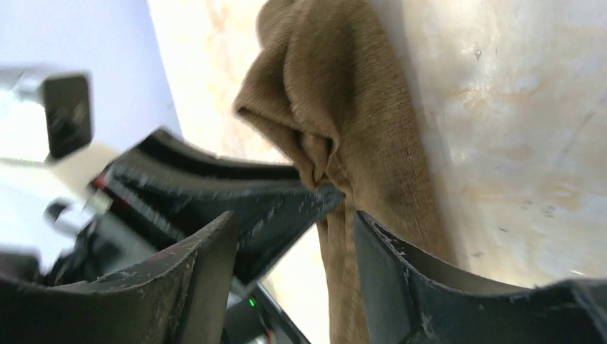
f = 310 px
Input: How far does the cloth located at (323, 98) sit to either side of the jaws? Use a full sentence.
Output: Measured sideways from the fingers, the position of the cloth is 1.3 centimeters right.
Input: Given the gripper's current pointing direction, how far ahead of the fingertips is the cloth? Use a full sentence.
Output: The forward distance from the fingertips along the approach axis to the cloth is 4.0 centimeters.
